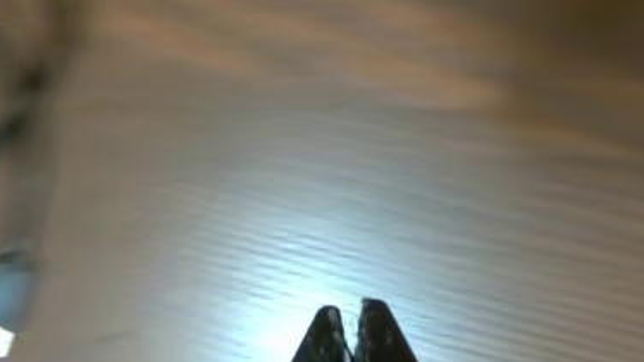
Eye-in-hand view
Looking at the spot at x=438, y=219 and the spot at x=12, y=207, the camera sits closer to the spot at x=438, y=219.
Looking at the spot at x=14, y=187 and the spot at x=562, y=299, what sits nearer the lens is the spot at x=562, y=299.
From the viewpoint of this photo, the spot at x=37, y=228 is 207 mm away.
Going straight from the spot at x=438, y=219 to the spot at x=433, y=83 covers 42 mm.
